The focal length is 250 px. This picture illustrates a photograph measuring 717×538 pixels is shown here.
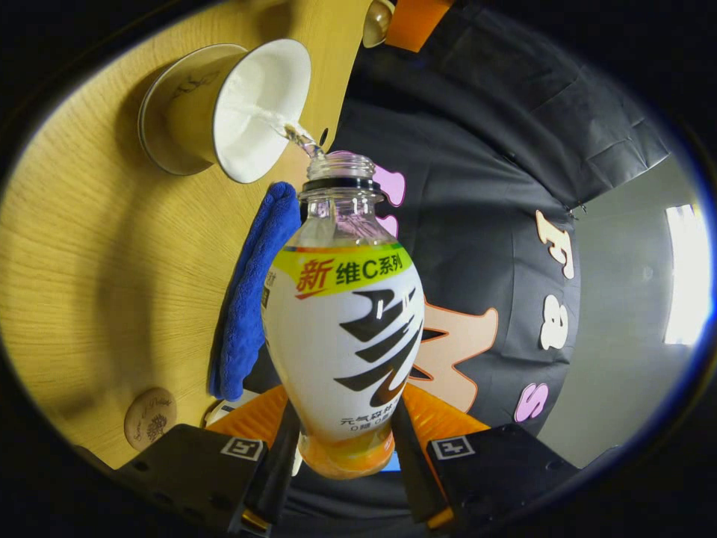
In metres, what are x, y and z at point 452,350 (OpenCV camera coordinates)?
(0.271, 0.261, 0.613)

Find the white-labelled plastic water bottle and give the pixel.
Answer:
[343, 329]

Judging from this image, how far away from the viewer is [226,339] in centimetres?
27.6

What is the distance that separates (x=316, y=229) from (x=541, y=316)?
104.9cm

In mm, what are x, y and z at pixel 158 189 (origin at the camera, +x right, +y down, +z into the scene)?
(-125, -59, 103)

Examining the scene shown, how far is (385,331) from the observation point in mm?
70

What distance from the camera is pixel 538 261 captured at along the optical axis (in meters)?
0.853

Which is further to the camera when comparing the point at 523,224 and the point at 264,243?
the point at 523,224

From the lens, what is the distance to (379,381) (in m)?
0.075

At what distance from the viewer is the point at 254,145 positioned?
108 mm

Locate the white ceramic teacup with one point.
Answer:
[222, 112]

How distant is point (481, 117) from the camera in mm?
679

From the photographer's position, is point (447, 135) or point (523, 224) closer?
point (447, 135)

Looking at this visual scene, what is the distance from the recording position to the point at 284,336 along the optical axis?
0.072 metres

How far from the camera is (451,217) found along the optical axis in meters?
0.794

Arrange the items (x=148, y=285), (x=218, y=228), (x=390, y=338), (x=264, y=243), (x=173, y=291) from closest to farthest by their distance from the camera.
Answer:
1. (x=390, y=338)
2. (x=148, y=285)
3. (x=173, y=291)
4. (x=218, y=228)
5. (x=264, y=243)

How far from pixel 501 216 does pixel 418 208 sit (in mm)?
426

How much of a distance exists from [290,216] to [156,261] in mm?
229

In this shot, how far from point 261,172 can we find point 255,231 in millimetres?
206
